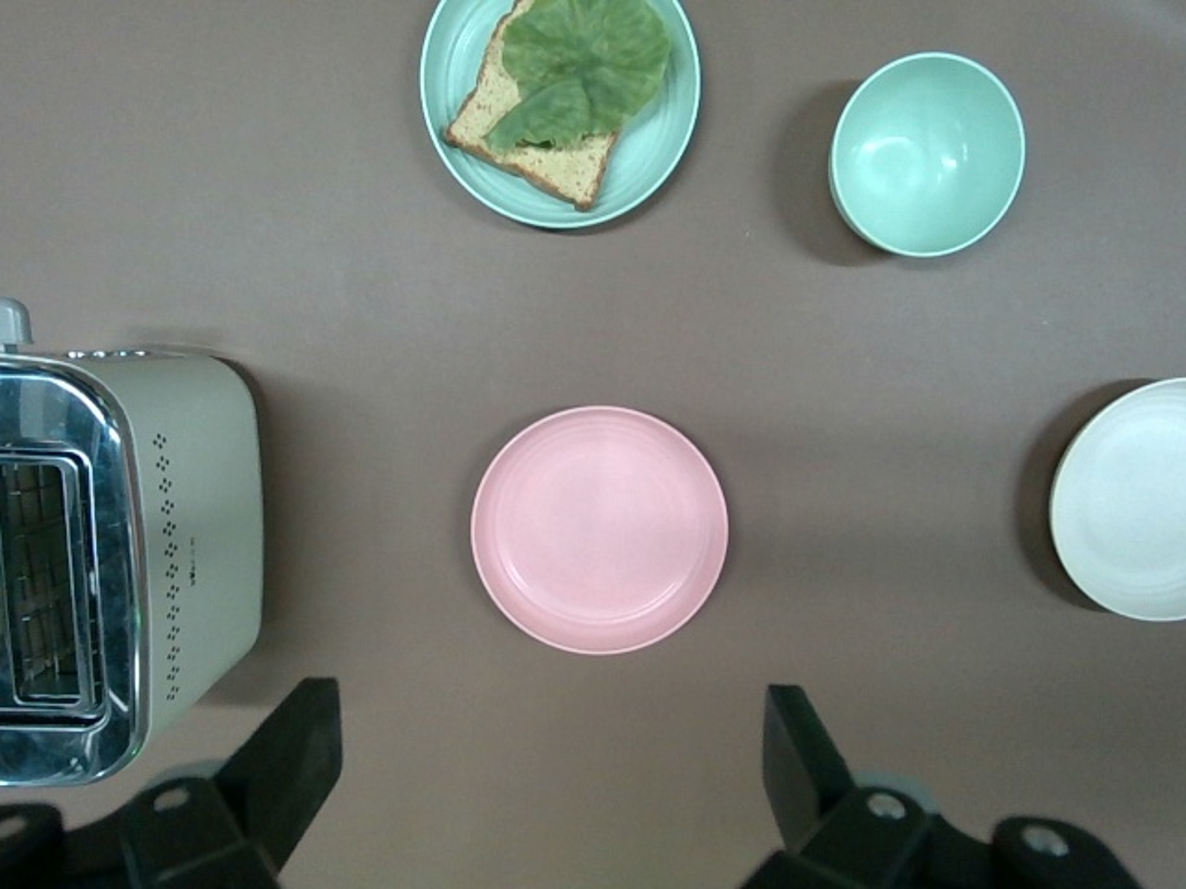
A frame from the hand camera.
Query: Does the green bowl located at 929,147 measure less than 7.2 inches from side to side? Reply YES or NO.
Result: YES.
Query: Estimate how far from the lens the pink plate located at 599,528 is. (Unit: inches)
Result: Approximately 22.8 inches.
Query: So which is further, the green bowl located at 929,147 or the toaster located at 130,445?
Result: The green bowl.
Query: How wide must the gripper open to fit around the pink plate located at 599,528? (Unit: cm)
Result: Approximately 20.1 centimeters.
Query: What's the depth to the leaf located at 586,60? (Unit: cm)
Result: Approximately 50.2 centimeters.
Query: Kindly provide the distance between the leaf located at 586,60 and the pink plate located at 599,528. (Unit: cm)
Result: Approximately 34.6 centimeters.
